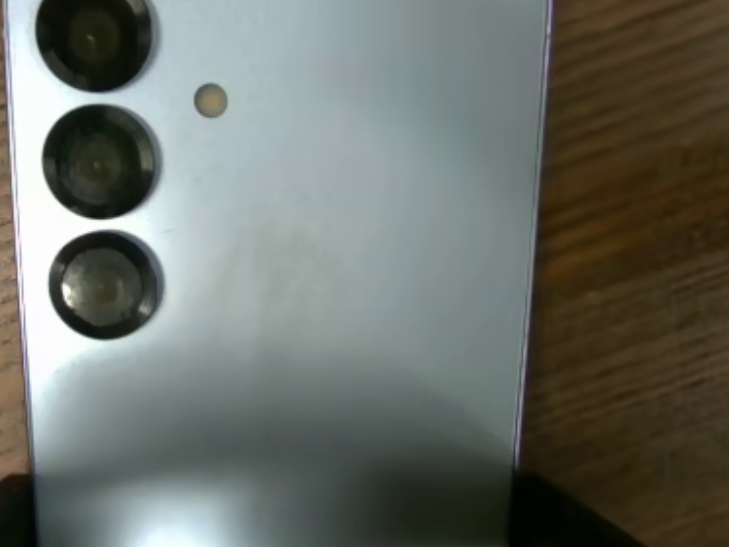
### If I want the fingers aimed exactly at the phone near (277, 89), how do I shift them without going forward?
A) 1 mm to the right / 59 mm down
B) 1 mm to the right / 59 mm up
B

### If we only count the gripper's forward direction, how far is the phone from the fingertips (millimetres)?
14 mm

